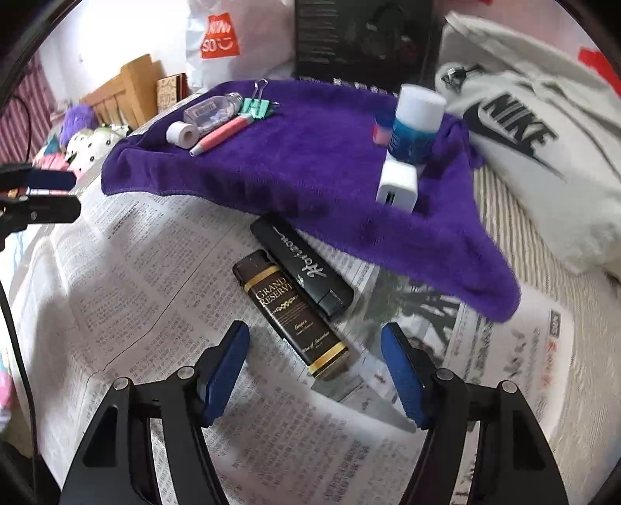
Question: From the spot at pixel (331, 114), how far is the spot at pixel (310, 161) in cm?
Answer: Around 11.0 centimetres

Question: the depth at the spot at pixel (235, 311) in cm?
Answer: Around 12.6 centimetres

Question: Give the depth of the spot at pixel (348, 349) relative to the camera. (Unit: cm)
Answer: Around 10.9 centimetres

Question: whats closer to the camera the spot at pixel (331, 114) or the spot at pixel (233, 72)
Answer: The spot at pixel (331, 114)

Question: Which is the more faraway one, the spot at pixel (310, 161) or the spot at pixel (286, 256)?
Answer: The spot at pixel (310, 161)

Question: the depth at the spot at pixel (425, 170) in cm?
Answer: Around 19.0 centimetres

